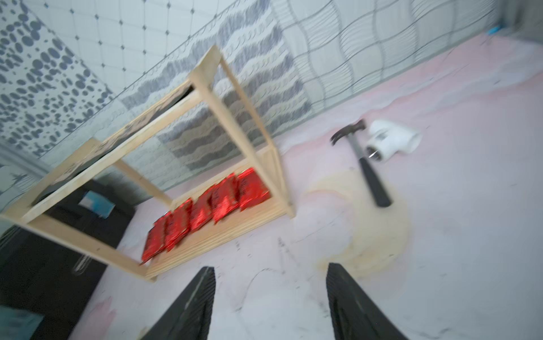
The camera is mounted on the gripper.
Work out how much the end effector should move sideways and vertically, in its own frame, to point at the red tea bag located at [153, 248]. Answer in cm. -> Go 21.7 cm left and 19.9 cm down.
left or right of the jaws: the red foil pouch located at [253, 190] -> The red foil pouch located at [253, 190]? left.
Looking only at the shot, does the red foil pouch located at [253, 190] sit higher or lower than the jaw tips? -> In the shot, the red foil pouch located at [253, 190] appears higher than the jaw tips.
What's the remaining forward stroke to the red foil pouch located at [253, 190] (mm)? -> 211 mm.
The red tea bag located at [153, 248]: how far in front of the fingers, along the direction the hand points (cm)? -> About 18.9 cm, forward only.
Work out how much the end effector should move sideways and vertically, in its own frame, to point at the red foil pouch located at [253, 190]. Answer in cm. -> Move 2.8 cm left and 9.2 cm down.
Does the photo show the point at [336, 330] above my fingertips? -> No.
